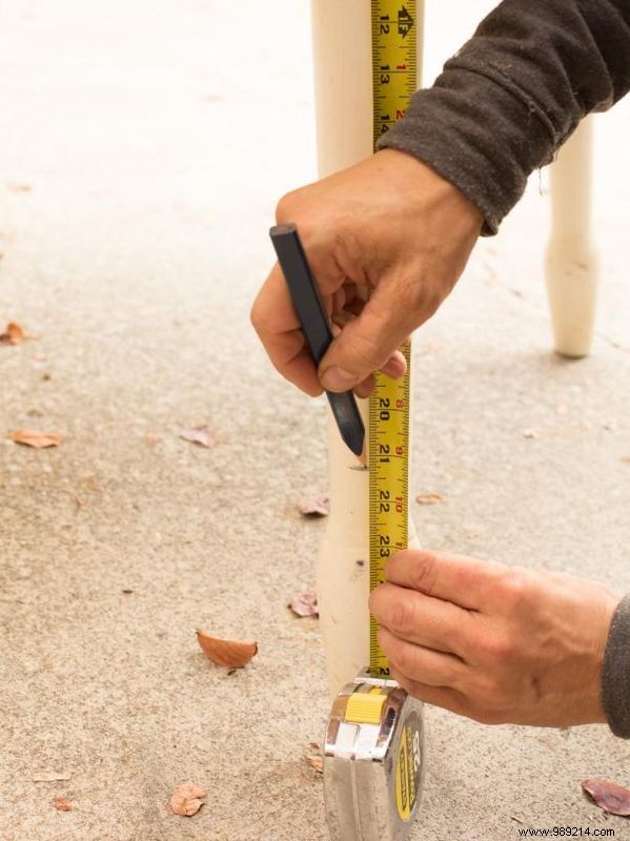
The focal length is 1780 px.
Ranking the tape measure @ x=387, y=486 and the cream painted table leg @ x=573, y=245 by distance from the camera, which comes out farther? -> cream painted table leg
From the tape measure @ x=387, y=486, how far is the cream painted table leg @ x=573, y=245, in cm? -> 68.6
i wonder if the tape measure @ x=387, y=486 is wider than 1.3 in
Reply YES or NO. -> NO
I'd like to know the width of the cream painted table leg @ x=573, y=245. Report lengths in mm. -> 44
